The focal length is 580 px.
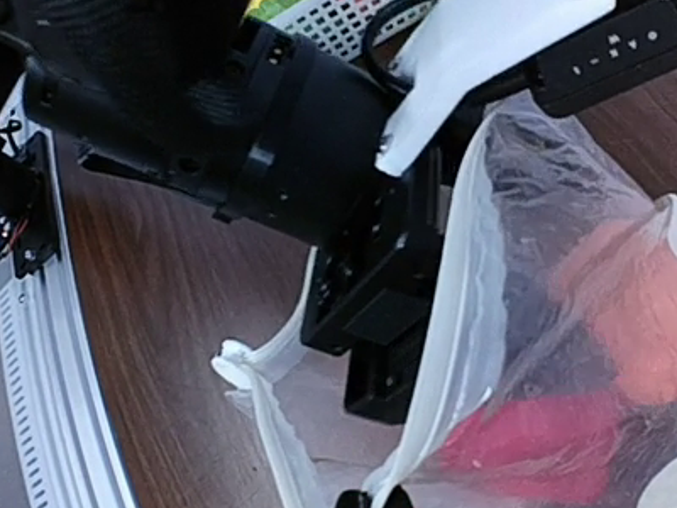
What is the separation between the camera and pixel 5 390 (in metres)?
0.513

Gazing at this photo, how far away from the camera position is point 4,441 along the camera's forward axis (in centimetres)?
49.0

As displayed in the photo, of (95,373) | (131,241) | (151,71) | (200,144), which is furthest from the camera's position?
(131,241)

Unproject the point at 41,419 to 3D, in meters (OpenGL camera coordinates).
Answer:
(-0.278, -0.158, -0.477)

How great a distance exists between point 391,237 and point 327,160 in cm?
2.9

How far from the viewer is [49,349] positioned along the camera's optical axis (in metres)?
0.502

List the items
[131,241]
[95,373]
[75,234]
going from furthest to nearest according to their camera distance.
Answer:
[75,234], [131,241], [95,373]

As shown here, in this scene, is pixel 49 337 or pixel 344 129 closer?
pixel 344 129

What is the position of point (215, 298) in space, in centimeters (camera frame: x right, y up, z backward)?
(-9.4, -3.5, -43.6)

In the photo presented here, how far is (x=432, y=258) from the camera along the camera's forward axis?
13.6 cm

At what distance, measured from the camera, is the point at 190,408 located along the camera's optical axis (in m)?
0.411

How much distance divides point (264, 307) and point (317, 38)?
20.2cm

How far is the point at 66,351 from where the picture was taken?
0.490 m

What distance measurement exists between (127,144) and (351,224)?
0.066m

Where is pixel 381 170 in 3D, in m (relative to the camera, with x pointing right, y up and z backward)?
(0.011, 0.021, -0.145)

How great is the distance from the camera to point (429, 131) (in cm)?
13.7

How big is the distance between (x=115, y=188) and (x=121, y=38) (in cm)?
48.9

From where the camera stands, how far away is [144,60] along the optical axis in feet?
0.331

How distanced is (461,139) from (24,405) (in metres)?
0.513

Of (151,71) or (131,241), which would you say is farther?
(131,241)

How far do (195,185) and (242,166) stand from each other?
1.6 cm

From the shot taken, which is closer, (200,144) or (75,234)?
(200,144)

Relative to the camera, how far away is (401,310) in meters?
0.152
